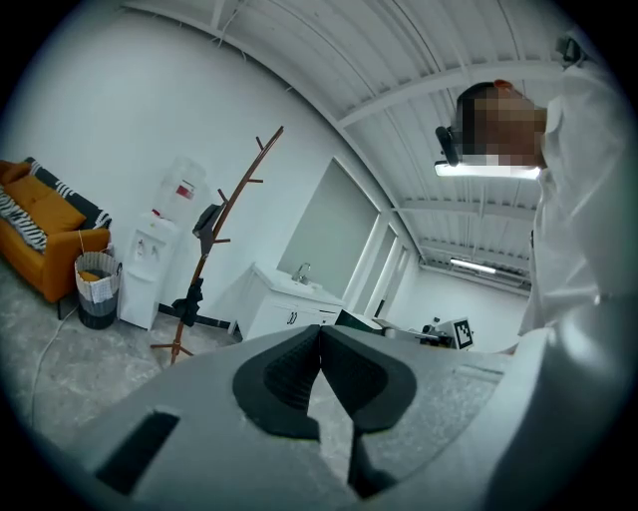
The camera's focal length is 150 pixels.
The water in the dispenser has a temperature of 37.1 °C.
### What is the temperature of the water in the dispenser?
37.1 °C

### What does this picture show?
A fisheye view of a white-walled room with an orange sofa, a water dispenser, a wooden coat stand, a sink unit and a person in white at the right, seen past a gripper's black fingers.

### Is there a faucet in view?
Yes

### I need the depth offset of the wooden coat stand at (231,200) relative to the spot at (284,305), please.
About -49 cm.

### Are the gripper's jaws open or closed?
Closed, tips together

